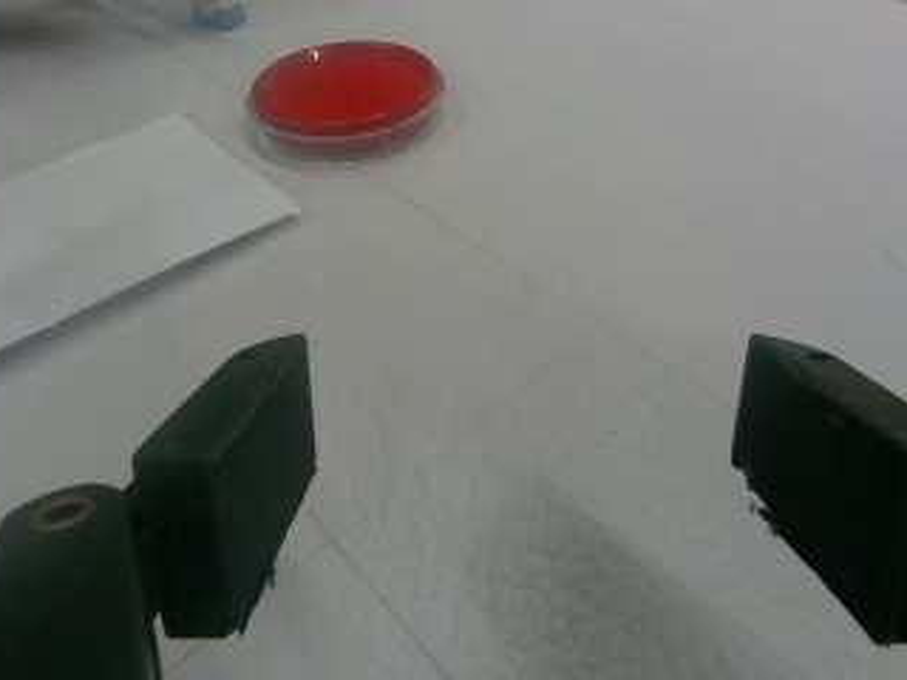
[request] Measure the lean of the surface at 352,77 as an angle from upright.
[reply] About 89°.
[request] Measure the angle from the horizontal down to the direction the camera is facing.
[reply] About 48°.
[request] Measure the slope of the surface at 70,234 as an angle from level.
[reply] About 1°.
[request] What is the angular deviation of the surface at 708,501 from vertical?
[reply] About 90°.
